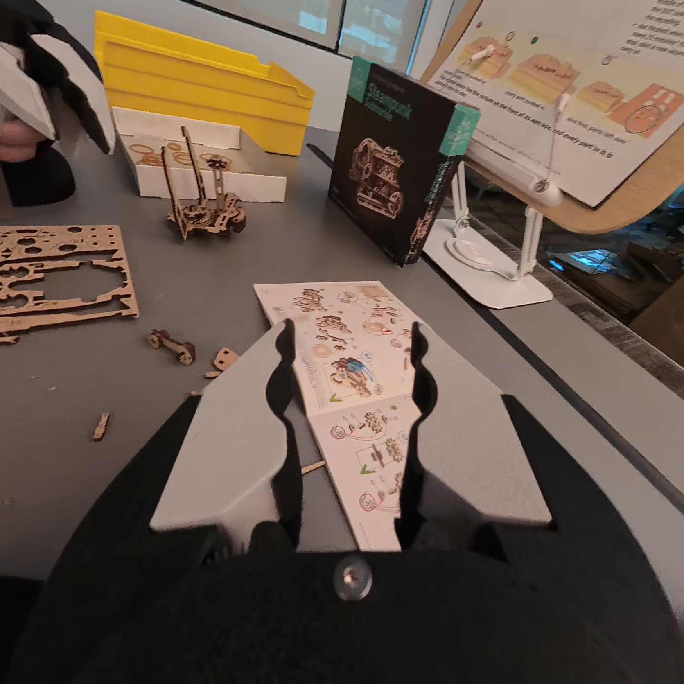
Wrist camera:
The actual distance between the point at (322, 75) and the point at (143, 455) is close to 337 centimeters.
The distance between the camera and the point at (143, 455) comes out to 8 centimeters.
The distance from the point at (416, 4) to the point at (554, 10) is 336 centimeters.
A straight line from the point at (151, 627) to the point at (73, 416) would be 19 centimeters long.
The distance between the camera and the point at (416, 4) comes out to 267 centimeters.
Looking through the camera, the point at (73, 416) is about 19 centimeters away.
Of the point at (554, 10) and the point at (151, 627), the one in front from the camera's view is the point at (151, 627).
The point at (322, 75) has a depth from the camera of 268 centimeters.
